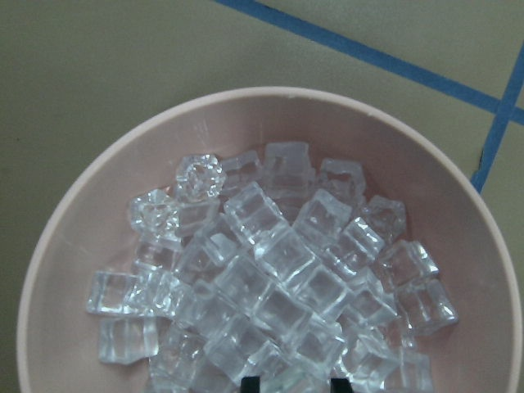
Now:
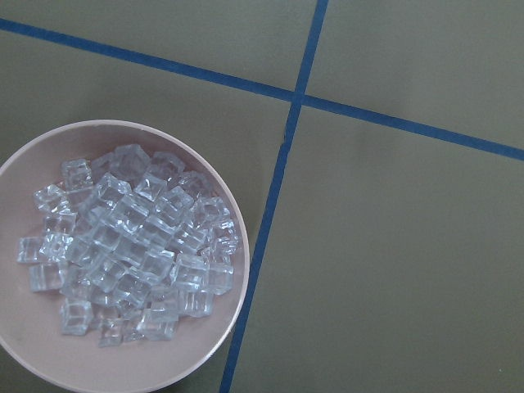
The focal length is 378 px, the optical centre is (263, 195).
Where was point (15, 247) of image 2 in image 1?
[87, 285]
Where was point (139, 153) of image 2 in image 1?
[307, 157]
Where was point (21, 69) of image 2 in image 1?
[116, 12]
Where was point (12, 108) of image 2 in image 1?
[93, 67]
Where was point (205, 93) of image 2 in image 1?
[378, 85]
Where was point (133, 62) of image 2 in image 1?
[283, 27]
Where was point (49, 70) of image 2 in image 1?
[158, 19]
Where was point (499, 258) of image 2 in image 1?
out of view
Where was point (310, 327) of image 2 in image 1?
out of view
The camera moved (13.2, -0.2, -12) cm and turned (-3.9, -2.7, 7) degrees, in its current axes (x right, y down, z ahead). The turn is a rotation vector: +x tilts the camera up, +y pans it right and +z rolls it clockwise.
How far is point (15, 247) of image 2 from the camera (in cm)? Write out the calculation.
In image 1: (87, 285)
Lens distortion: small
Without the rotation = (87, 285) rotated by (3.9, 2.7, -7) degrees = (121, 276)
Shift in x = 121 - 15 = 106 px
Pixels from centre = 121 - 263 = -142 px
Depth = (focal length * move right - pixels from centre * move ahead) / shift = (378 * 13.2 - (-142) * (-12)) / 106 = (4989.6 - 1704) / 106 = 3285.6 / 106 = 31.0 cm
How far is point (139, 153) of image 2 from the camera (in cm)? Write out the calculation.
In image 1: (307, 157)
Lens distortion: small
Without the rotation = (307, 157) rotated by (3.9, 2.7, -7) degrees = (319, 124)
Shift in x = 319 - 139 = 180 px
Pixels from centre = 319 - 263 = 56 px
Depth = (focal length * move right - pixels from centre * move ahead) / shift = (378 * 13.2 - 56 * (-12)) / 180 = (4989.6 - (-672)) / 180 = 5661.6 / 180 = 31.5 cm
